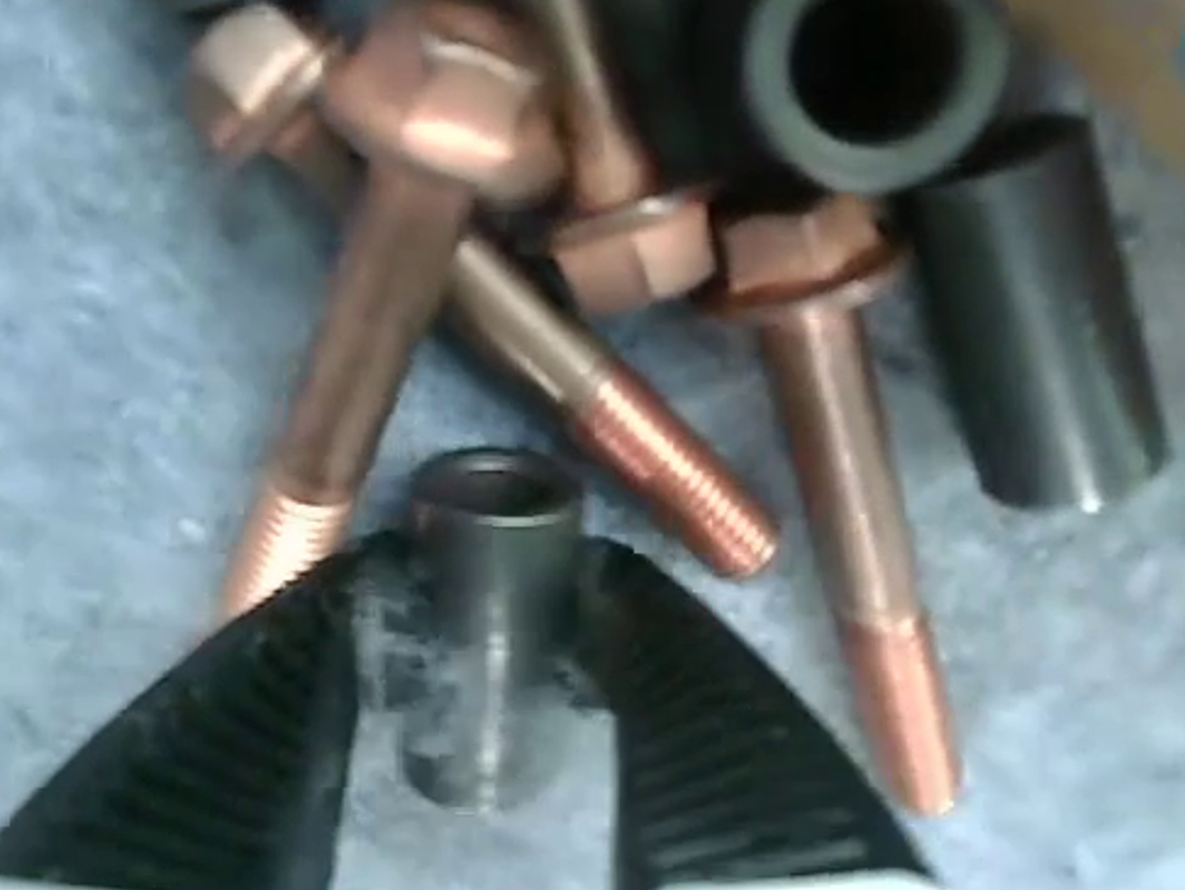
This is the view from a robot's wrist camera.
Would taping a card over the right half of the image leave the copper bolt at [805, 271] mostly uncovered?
no
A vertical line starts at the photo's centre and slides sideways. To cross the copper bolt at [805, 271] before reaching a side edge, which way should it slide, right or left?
right
